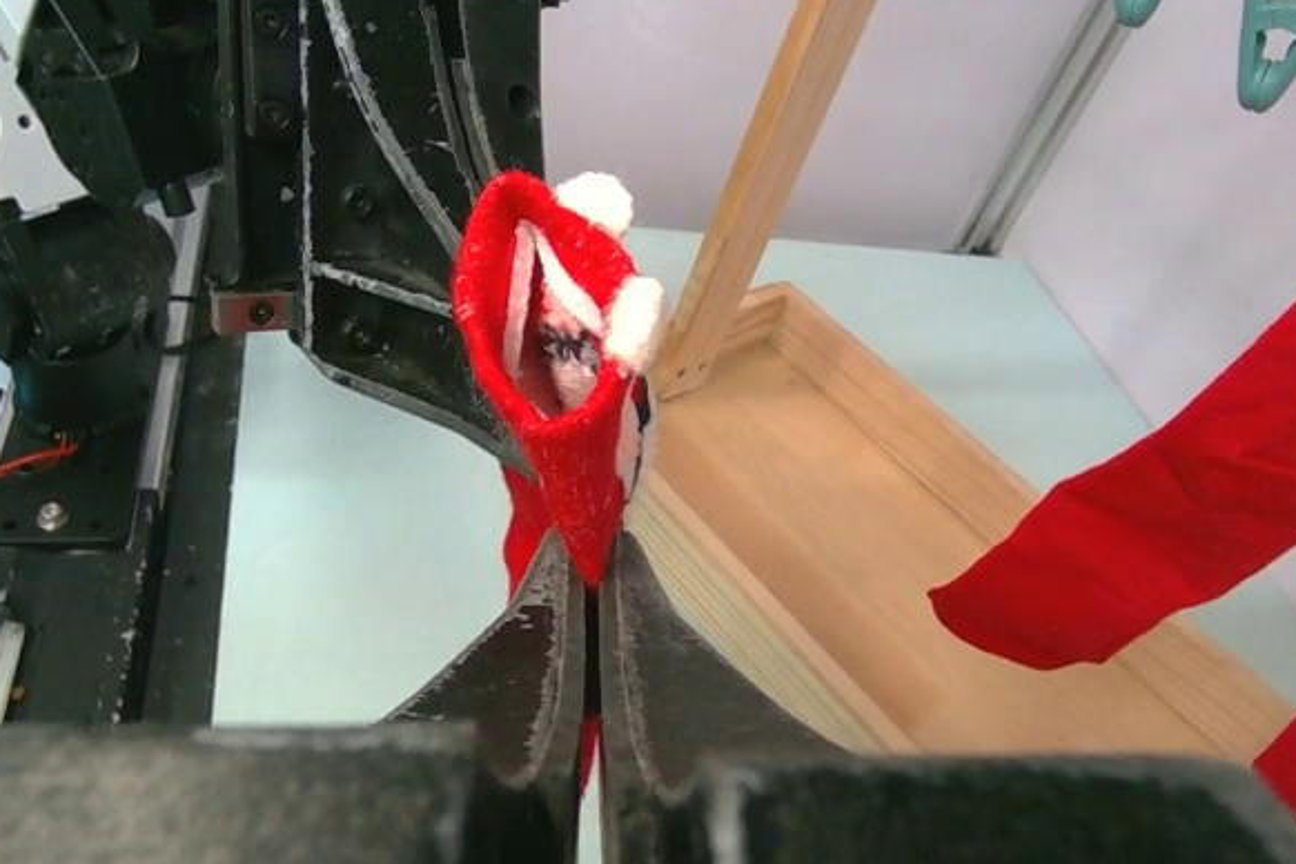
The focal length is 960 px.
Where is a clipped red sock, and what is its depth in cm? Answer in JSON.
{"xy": [551, 295], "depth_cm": 12.9}
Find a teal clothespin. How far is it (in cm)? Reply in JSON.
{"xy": [1272, 14], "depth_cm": 25.5}
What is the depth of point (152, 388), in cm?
56.9
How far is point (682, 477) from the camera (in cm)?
61.9
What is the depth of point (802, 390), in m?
0.706
